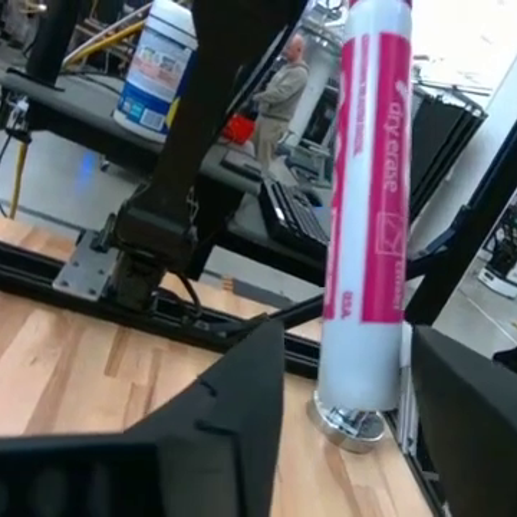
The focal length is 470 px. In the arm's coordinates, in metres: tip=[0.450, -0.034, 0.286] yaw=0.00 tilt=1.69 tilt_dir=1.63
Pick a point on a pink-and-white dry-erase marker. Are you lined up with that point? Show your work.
Pink-and-white dry-erase marker: at (366, 216)
Spot straight below the gripper: (354, 343)
Error right in the picture ≈ -0.010 m (as if seen from straight overhead; perspective puts the point's pixel right of the landing spot)
Error up in the picture ≈ 0.006 m
Picture right, in the arm's axes = (cos(yaw), sin(yaw)) = (cos(0.00), sin(0.00)) = (1.000, 0.000)
Picture up, in the arm's axes = (-sin(yaw), cos(yaw)) = (0.000, 1.000)
Move = error right × picture right + error up × picture up = -0.010 × (1.000, 0.000) + 0.006 × (0.000, 1.000) = (-0.010, 0.006) m
New position = tip + move = (0.450, -0.034) + (-0.010, 0.006) = (0.440, -0.028) m
Distance to move = √((-0.010)² + 0.006²) = 0.012 m
Lined up (within 0.02 m)? 0.012 < 0.02, so yes
